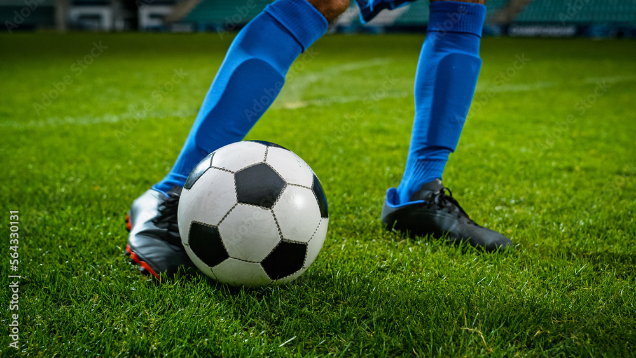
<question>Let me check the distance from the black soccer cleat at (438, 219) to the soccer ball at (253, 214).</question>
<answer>Roughly 15.3 in.</answer>
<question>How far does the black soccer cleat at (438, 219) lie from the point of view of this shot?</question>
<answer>Roughly 42.8 in.</answer>
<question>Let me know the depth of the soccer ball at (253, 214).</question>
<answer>Roughly 33.7 in.</answer>
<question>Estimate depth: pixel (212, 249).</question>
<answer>Roughly 34.4 in.</answer>
